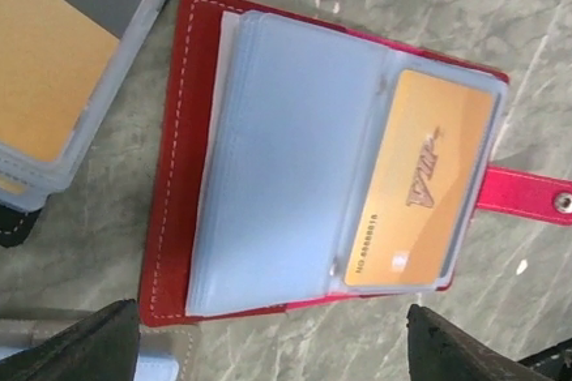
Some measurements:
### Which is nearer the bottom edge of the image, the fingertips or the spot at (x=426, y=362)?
the spot at (x=426, y=362)

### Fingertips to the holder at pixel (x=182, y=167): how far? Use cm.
5.4 cm

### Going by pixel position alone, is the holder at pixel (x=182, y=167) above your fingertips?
yes

